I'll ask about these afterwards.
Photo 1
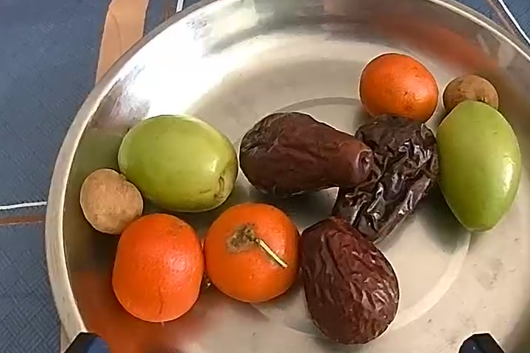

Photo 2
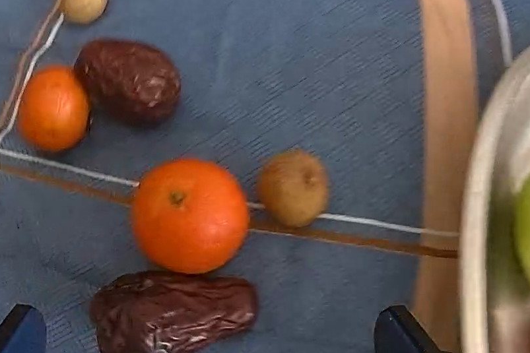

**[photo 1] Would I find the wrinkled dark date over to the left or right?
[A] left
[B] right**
B

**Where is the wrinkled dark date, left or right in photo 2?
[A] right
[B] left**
B

